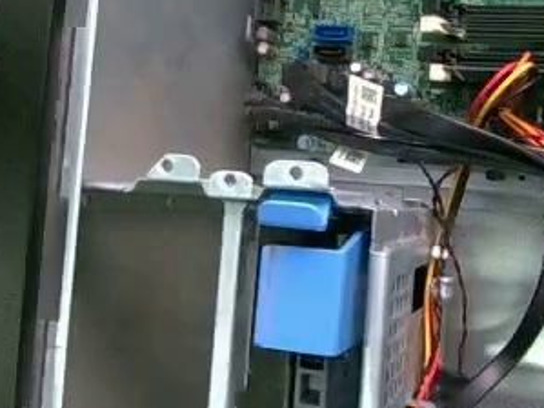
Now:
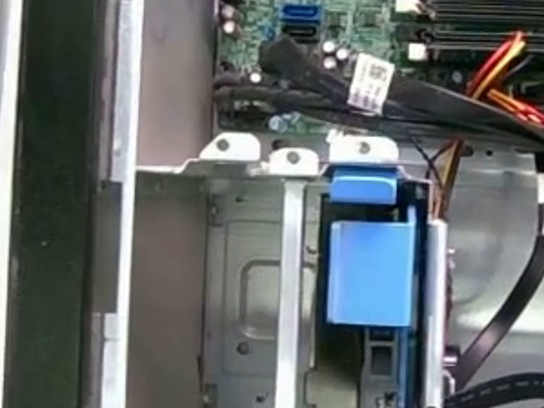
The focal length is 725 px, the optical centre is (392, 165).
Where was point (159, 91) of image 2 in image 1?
[172, 111]
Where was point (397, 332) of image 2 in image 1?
[326, 361]
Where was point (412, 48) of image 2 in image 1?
[433, 68]
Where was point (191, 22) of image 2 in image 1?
[222, 44]
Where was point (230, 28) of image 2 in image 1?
[263, 49]
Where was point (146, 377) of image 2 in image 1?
[145, 384]
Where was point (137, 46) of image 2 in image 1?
[88, 71]
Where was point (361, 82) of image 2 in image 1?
[355, 104]
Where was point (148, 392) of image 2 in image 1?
[146, 398]
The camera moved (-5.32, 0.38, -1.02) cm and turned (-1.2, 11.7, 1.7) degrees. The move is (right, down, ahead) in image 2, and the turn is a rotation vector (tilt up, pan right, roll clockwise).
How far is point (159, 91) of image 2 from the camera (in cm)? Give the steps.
Match in image 1: (172, 111)
Lens distortion: small
Without the rotation = (172, 111) rotated by (1.2, -11.7, -1.7) degrees = (-5, 100)
Shift in x = -5 - 159 = -164 px
Pixels from centre = -5 - 392 = -397 px
Depth = (focal length * move right - pixels from centre * move ahead) / shift = (725 * (-5.32) - (-397) * (-1.02)) / (-164) = (-3857 - 404.94) / (-164) = -4261.94 / (-164) = 26.0 cm
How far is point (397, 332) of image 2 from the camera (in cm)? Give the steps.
Match in image 1: (326, 361)
Lens distortion: small
Without the rotation = (326, 361) rotated by (1.2, -11.7, -1.7) degrees = (179, 356)
Shift in x = 179 - 397 = -218 px
Pixels from centre = 179 - 392 = -213 px
Depth = (focal length * move right - pixels from centre * move ahead) / shift = (725 * (-5.32) - (-213) * (-1.02)) / (-218) = (-3857 - 217.26) / (-218) = -4074.26 / (-218) = 18.7 cm
